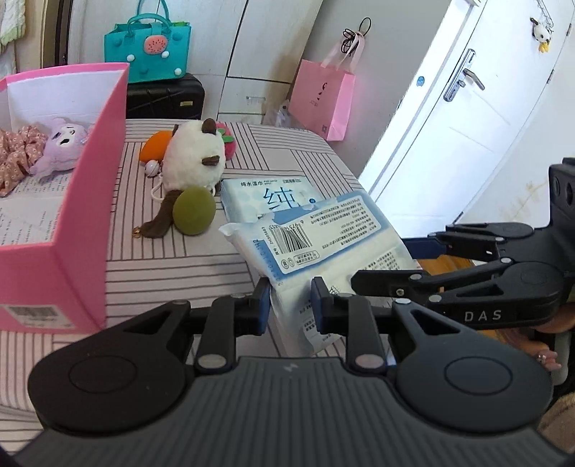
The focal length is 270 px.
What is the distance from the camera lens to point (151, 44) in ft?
2.079

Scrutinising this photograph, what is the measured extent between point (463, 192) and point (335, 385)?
1.541 meters

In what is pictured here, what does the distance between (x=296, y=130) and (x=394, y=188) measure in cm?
66.9

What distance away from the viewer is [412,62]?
2.132ft

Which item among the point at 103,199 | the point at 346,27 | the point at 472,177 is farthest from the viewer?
the point at 472,177

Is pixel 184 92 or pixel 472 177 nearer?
pixel 184 92

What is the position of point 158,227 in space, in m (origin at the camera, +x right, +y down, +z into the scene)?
(-0.123, 0.005, 0.232)

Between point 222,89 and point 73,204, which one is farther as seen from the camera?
point 222,89

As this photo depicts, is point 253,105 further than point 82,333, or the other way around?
point 253,105

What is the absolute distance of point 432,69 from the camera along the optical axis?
0.642 metres

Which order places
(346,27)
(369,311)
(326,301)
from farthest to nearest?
(346,27) > (326,301) > (369,311)

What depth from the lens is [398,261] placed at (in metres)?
0.203

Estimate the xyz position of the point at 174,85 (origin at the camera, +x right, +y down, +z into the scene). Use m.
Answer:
(-0.405, -0.479, 0.795)

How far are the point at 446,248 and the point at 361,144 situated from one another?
30.18 inches

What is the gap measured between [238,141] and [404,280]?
1.099 feet

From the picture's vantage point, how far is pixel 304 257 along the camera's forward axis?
0.558 ft

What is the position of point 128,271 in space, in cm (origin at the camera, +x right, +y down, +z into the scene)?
(-13.9, 4.3, 19.9)

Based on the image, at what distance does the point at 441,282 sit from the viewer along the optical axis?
131 millimetres

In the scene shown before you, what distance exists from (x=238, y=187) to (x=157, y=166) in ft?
0.331

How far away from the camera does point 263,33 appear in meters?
0.957

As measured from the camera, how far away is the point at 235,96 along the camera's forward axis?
45.17 inches

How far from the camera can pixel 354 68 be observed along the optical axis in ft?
2.820

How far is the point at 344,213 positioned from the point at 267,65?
3.777ft
